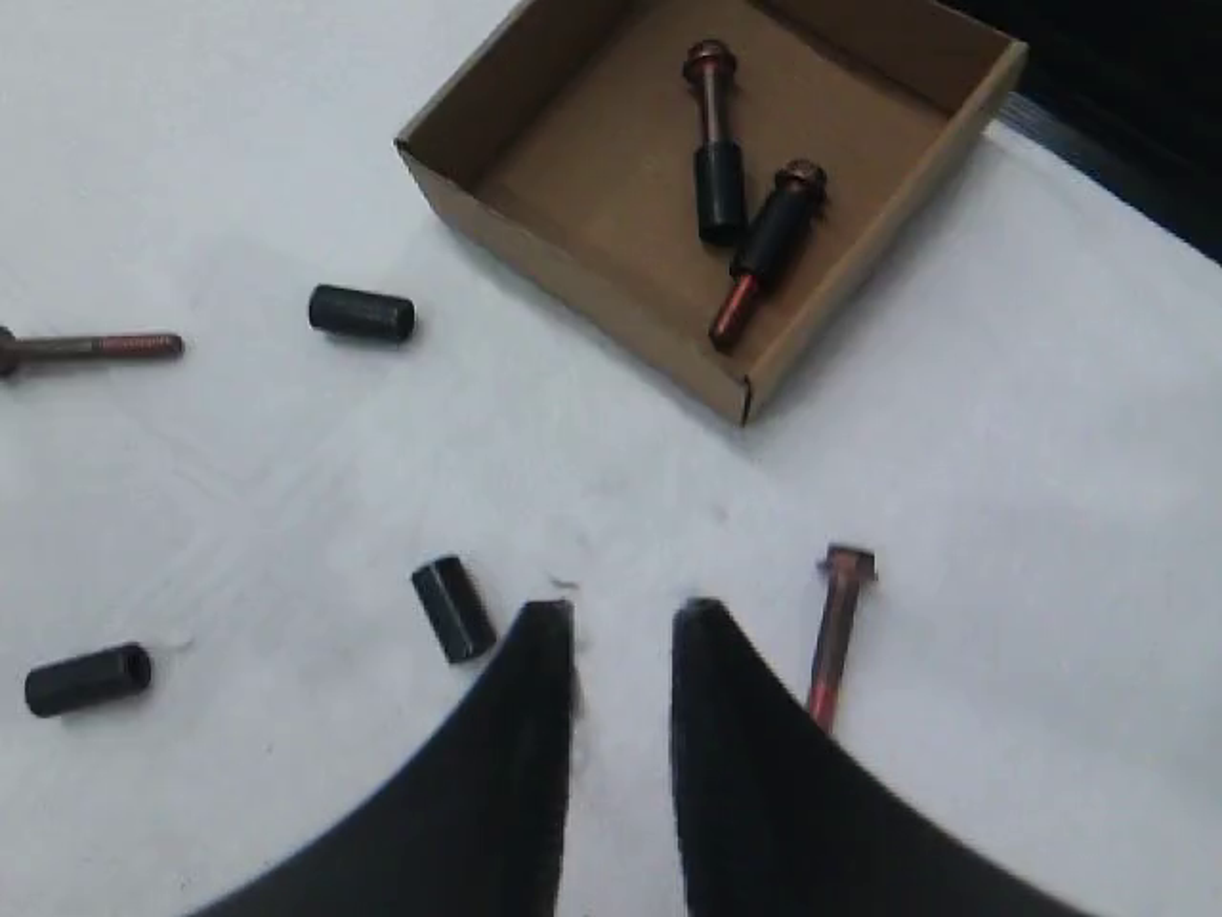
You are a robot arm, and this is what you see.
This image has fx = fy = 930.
the sleeve tip-to-tip length:
3 cm
the bolt distance to camera:
29 cm
the bolt located at (839, 631) to the sleeve located at (453, 606) straight line:
12 cm
